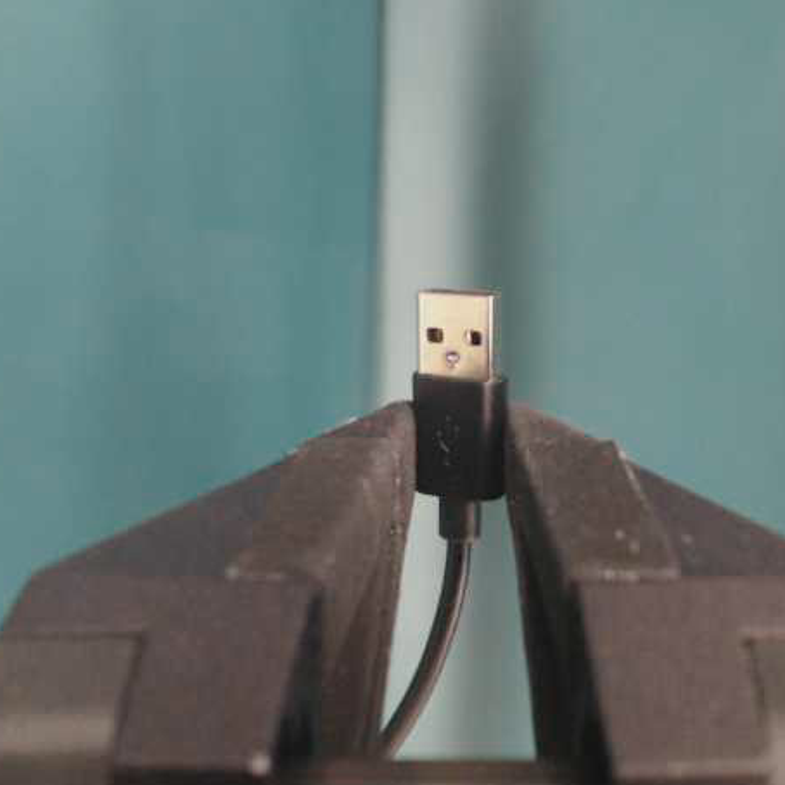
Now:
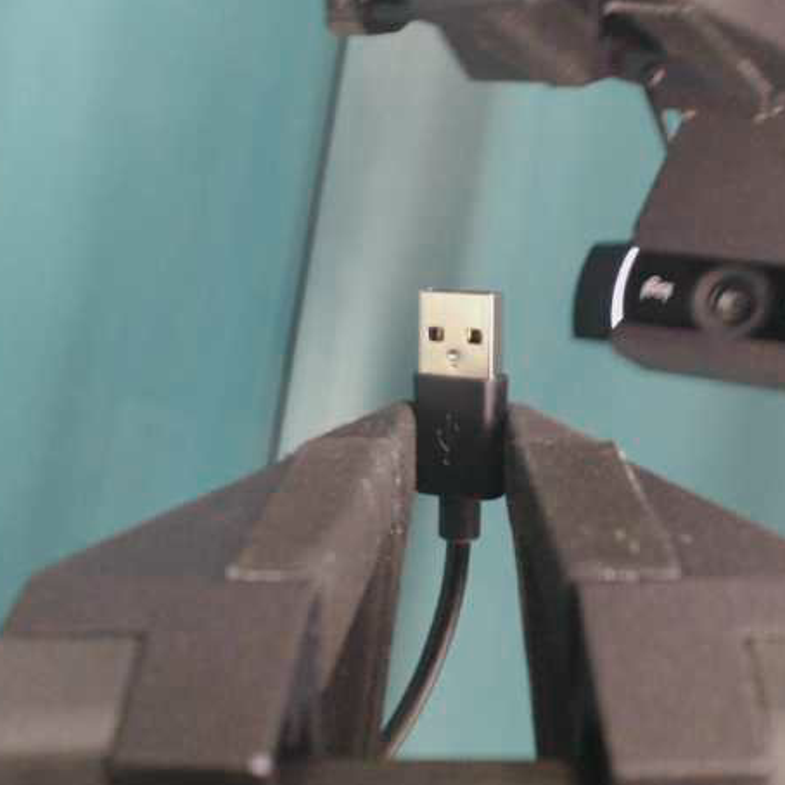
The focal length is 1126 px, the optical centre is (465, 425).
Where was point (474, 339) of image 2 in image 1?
moved
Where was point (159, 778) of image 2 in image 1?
on the gripper
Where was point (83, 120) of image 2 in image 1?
out of view
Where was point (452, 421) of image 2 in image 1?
moved
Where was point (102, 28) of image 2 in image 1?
out of view
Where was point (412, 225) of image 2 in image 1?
[471, 24]
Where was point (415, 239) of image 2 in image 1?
[477, 37]
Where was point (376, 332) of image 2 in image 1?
[453, 144]
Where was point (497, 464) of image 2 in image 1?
on the gripper
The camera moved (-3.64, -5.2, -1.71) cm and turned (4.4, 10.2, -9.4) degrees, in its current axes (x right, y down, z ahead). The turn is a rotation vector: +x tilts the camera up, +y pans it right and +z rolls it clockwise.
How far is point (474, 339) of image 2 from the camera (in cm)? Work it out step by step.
Same point in image 1: it moved, so can't triangulate
Depth by eye ≈ 15.8 cm
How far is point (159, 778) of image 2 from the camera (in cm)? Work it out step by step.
Same point in image 1: it moves with the camera, so can't triangulate
Depth by eye ≈ 6.5 cm
